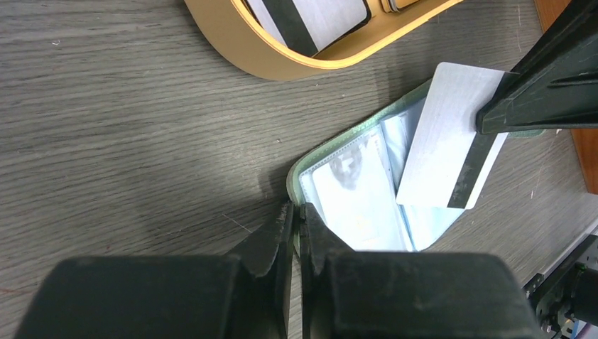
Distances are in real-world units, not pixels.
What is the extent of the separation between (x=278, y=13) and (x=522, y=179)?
290 millimetres

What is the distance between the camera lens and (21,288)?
100mm

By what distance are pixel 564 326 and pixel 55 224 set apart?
0.507 metres

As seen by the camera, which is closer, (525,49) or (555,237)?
(525,49)

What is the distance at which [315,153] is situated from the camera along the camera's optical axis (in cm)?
15.6

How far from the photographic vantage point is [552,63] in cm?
14.3

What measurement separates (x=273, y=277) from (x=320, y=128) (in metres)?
0.108

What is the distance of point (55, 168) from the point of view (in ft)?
0.334

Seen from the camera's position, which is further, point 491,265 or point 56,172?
point 56,172

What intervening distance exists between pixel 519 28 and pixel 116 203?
0.325 m

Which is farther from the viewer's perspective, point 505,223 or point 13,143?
point 505,223

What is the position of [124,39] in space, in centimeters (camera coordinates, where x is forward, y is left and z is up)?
(10.9, 6.2, 4.6)

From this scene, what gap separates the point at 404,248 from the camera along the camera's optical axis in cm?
19.6

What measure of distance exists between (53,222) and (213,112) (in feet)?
0.223

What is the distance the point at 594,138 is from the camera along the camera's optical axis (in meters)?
0.336

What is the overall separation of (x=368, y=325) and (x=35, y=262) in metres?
0.120

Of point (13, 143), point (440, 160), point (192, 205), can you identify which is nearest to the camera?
point (13, 143)

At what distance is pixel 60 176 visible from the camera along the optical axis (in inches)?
4.04

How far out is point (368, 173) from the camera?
0.564 ft

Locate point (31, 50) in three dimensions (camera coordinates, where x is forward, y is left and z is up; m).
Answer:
(0.096, 0.084, 0.037)

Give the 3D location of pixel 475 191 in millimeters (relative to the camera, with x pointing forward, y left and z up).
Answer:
(187, -109, -14)

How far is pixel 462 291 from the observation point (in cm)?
3.1

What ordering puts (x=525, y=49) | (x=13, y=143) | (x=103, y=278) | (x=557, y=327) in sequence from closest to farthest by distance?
(x=103, y=278) < (x=13, y=143) < (x=525, y=49) < (x=557, y=327)
